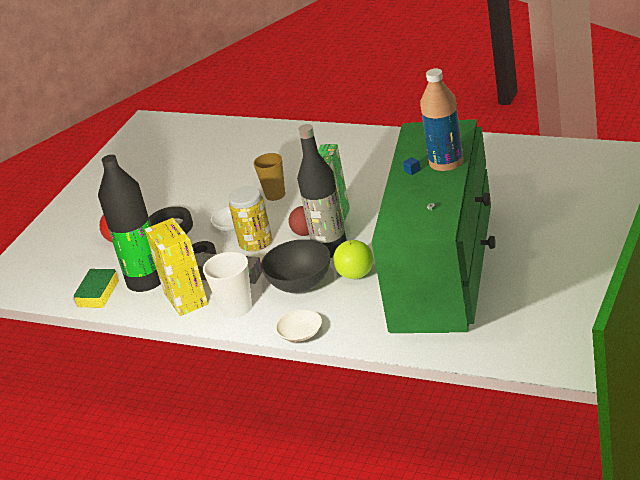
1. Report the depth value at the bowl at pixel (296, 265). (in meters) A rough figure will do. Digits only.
2.8
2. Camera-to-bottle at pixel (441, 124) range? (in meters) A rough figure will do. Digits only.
2.6
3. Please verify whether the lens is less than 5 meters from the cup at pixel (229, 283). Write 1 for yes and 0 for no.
1
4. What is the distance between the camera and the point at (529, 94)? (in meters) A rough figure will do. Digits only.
5.1
